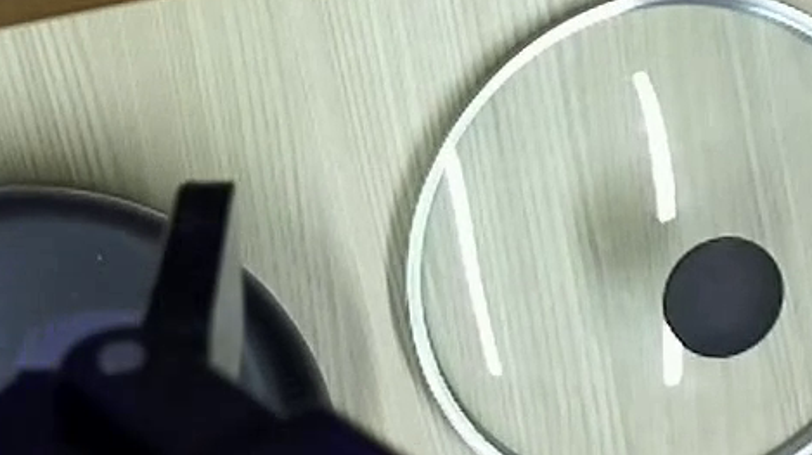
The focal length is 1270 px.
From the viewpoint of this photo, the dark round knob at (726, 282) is 57.6 cm away.
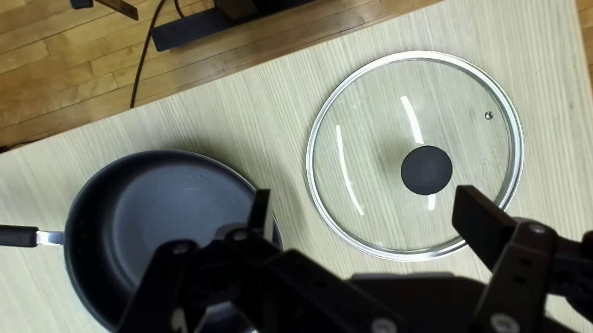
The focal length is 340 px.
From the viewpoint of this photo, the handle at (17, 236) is 38.9 cm away.
